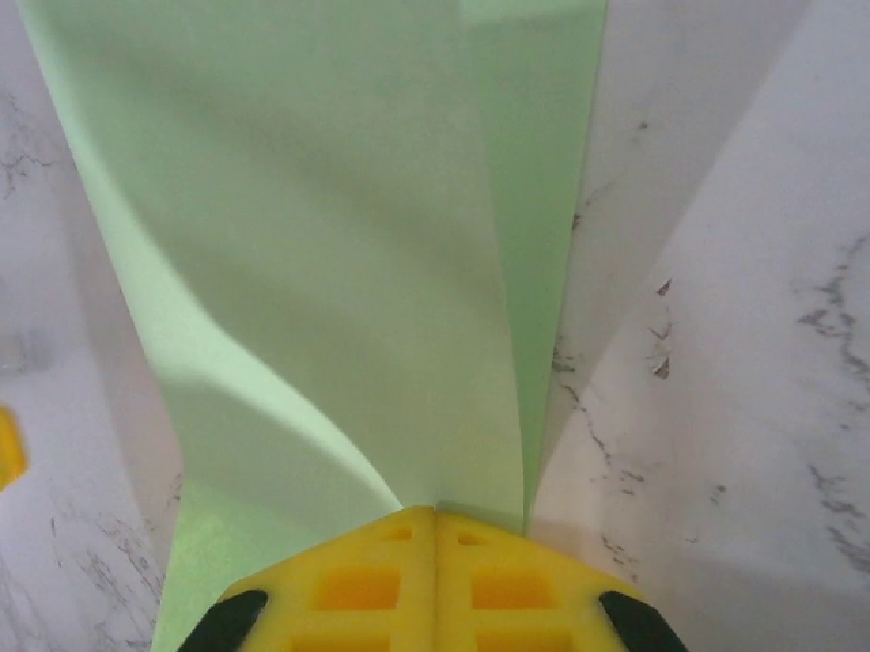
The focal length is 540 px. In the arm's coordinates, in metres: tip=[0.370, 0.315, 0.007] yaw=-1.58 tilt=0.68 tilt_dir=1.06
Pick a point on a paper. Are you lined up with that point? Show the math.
Paper: at (340, 246)
Spot straight below the gripper: (440, 535)
Offset right in the picture ~ -0.017 m
Offset up in the picture ~ 0.050 m
Picture right, in the arm's axes = (cos(yaw), sin(yaw)) = (cos(-1.58), sin(-1.58)) = (-0.009, -1.000)
Picture up, in the arm's axes = (-sin(yaw), cos(yaw)) = (1.000, -0.009)
Move = offset right * picture right + offset up * picture up = -0.017 * (-0.009, -1.000) + 0.050 * (1.000, -0.009) = (0.050, 0.017) m
Goal = tip + move = (0.370, 0.315) + (0.050, 0.017) = (0.420, 0.332) m
Length of the move = sqrt(0.050**2 + 0.017**2) = 0.053 m
Lined up (within 0.02 m)? 0.053 >= 0.02, so no
